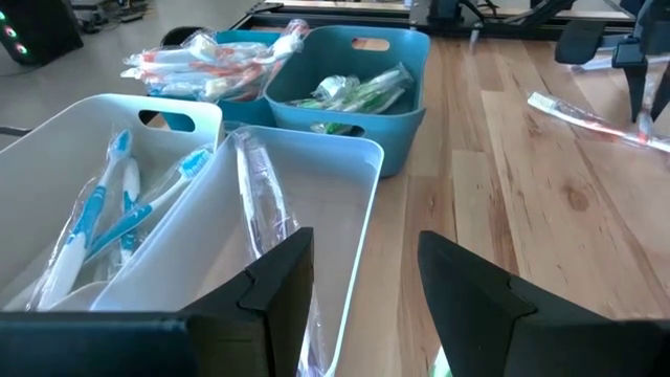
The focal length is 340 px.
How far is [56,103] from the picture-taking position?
218.1cm

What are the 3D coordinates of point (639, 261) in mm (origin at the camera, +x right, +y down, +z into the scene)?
(228, 53, 253)

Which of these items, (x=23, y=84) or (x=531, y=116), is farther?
(x=23, y=84)

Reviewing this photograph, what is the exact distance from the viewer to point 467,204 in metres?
0.30

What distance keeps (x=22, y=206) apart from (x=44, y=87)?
9.412 ft

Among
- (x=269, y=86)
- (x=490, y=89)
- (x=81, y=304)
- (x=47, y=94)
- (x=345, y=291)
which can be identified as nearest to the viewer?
(x=81, y=304)

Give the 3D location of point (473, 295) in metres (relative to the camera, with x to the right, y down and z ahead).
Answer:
(0.029, 0.022, 0.072)

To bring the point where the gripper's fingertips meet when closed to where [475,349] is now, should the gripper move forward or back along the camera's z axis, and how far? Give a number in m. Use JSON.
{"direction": "back", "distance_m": 0.038}

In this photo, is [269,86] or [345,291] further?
[269,86]

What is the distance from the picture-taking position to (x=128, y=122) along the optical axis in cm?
30.4

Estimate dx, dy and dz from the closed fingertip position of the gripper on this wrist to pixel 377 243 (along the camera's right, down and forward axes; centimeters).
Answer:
(2.2, 2.3, 16.3)

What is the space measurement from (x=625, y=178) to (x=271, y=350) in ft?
1.28

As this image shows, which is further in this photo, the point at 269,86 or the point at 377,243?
the point at 269,86

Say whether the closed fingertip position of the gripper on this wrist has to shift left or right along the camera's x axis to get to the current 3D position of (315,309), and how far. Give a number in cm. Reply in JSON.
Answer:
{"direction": "left", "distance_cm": 2.4}

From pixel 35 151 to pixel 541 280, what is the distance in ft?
1.28

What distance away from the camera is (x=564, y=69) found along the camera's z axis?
49.7 centimetres

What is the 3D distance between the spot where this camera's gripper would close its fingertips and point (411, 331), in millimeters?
137

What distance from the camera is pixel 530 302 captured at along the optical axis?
0.06 m

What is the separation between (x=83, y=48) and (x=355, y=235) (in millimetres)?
3626

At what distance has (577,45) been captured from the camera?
0.37 m

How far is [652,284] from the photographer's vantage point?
0.24 meters

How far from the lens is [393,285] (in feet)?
0.80

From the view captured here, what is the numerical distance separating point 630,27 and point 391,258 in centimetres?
63.7

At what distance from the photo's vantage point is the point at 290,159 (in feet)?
0.96

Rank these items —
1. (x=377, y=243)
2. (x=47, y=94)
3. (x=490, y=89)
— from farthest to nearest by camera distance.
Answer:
1. (x=47, y=94)
2. (x=490, y=89)
3. (x=377, y=243)

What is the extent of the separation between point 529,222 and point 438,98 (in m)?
0.22

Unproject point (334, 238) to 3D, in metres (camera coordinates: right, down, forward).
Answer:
(-0.002, 0.038, 0.276)
